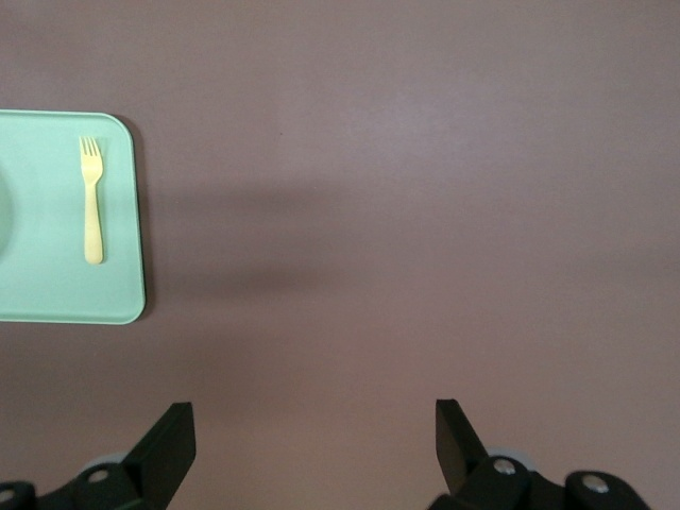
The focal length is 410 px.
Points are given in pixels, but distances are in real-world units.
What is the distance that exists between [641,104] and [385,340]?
1.380 ft

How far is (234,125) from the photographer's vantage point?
1.603 feet

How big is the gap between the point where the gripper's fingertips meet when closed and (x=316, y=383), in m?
0.42

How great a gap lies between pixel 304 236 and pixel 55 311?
0.35m

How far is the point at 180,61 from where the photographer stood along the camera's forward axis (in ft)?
1.55

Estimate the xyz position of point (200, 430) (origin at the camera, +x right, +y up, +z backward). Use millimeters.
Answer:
(-204, -250, -586)

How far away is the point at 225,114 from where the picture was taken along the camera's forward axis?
19.12 inches

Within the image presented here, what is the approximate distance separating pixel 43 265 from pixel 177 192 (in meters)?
0.21

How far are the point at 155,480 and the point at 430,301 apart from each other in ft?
1.49

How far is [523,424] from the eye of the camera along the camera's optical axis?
0.58 m

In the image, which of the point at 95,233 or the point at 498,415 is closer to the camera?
the point at 95,233

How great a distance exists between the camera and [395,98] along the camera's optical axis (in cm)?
48.0

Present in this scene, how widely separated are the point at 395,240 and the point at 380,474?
0.35 meters

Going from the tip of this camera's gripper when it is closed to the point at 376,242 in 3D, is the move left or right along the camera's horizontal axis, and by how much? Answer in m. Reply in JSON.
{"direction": "right", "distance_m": 0.054}

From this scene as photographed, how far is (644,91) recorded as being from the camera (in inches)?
18.74

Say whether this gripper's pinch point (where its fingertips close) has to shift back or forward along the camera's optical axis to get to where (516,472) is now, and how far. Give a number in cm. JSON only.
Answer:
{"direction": "back", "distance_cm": 6.3}

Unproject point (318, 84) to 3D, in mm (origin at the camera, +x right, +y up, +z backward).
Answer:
(-28, 201, -477)

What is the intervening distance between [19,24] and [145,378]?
0.46 m

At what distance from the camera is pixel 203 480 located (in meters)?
0.61

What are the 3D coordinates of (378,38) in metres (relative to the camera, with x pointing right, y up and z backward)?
(0.041, 0.248, -0.465)

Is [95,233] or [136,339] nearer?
[95,233]

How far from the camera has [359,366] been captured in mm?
561

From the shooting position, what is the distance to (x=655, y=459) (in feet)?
1.94

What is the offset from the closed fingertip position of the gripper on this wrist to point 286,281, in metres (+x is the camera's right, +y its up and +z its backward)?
(-0.062, 0.028, -0.369)
